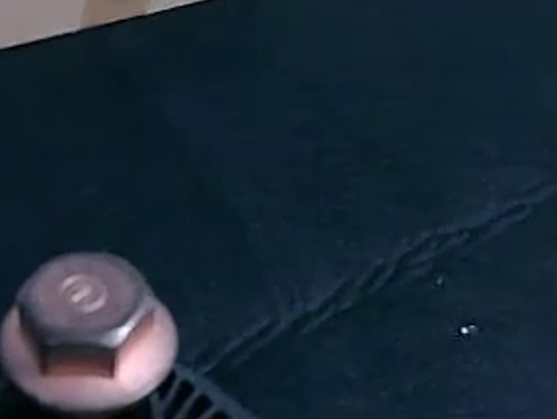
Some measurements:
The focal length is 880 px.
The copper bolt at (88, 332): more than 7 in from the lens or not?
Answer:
No
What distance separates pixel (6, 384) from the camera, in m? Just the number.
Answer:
0.106
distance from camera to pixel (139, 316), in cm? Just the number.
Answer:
10.5
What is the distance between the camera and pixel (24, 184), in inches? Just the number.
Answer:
14.3
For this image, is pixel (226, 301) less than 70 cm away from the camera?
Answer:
Yes
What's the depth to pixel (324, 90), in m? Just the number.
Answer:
0.459
